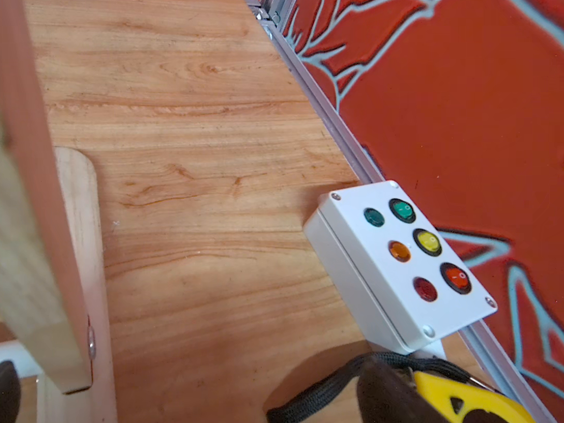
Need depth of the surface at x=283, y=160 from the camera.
about 27.8cm
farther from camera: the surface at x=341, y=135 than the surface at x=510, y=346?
yes
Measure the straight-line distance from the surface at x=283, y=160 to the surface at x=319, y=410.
about 16.0cm
